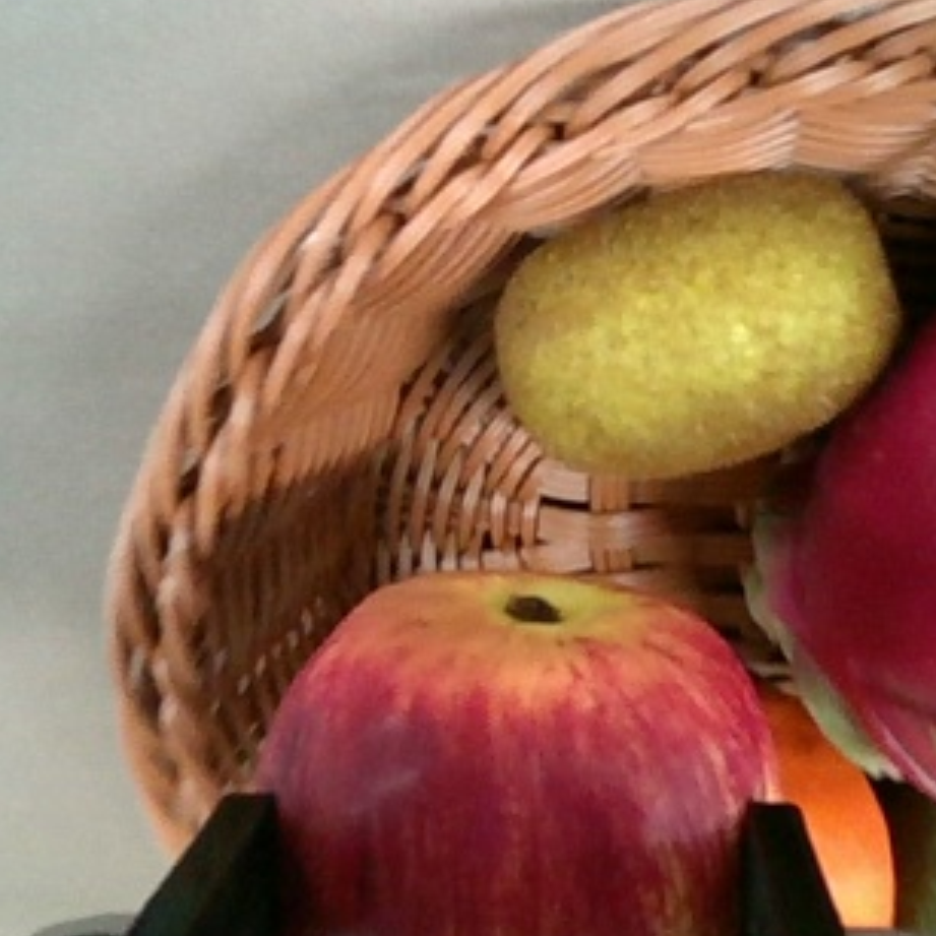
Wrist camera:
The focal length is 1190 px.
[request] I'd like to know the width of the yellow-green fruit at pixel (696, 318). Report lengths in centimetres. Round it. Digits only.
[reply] 4
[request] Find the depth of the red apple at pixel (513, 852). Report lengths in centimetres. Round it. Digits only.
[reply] 13
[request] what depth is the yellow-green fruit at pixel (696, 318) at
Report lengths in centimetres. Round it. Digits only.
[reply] 17
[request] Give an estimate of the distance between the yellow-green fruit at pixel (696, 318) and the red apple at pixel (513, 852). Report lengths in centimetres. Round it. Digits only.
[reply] 8
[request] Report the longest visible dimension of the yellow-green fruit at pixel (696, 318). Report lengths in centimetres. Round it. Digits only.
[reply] 6
